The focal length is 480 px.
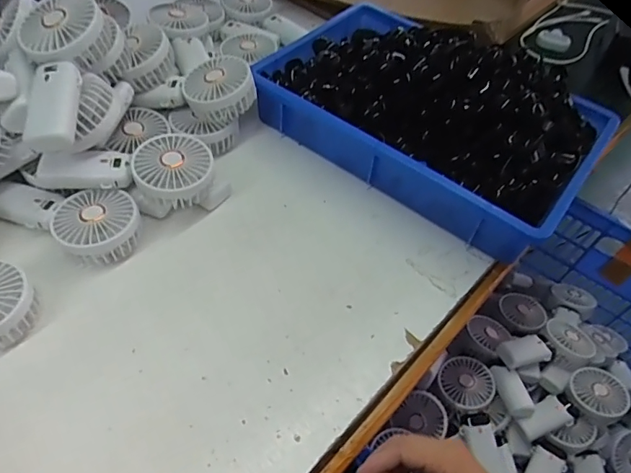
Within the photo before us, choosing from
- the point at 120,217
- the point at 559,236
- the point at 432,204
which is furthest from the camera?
the point at 559,236

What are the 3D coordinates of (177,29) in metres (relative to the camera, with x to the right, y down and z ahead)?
(-0.200, -0.300, 0.712)

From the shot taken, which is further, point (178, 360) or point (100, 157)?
point (100, 157)

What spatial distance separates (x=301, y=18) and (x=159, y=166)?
537mm

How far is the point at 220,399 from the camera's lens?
0.450m

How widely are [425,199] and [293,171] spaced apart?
17.9 cm

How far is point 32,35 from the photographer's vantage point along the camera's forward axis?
0.515 meters

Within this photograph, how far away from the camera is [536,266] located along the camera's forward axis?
115.8 centimetres

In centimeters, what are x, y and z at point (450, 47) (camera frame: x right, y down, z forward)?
(18.3, -25.5, 65.7)

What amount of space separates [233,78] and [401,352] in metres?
0.382

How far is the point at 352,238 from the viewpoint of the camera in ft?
1.914

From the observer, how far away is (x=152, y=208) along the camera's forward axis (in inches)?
22.45

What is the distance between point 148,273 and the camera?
530mm

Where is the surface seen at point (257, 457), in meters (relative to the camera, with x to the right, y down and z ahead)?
(-0.051, 0.194, 0.421)

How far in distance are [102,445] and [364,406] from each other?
0.236 meters

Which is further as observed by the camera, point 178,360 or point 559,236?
point 559,236

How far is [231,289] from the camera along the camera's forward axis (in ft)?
1.735

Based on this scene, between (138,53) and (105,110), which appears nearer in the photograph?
(105,110)

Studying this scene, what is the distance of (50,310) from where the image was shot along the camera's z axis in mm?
502

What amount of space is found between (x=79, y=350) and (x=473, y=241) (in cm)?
44.5

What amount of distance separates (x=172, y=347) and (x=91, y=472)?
0.124 meters

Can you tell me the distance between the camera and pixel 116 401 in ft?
1.459

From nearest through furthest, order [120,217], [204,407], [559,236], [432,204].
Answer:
[204,407] < [120,217] < [432,204] < [559,236]
